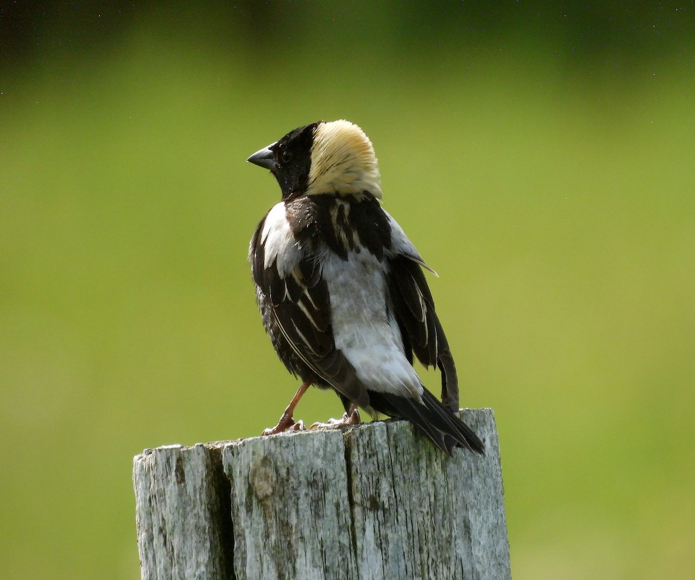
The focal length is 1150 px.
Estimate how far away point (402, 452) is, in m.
0.357
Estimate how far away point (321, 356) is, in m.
0.439
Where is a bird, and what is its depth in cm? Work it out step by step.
Pixel: (350, 287)
Endpoints: (288, 134), (447, 453)
Span in the image = sqrt((447 - 288)^2 + (453 - 134)^2) = 356 px
True span: about 14.3 cm
Depth = focal length * true span / span in the image = 1150 * 14.3 / 356 = 46.2 cm
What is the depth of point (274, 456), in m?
0.349
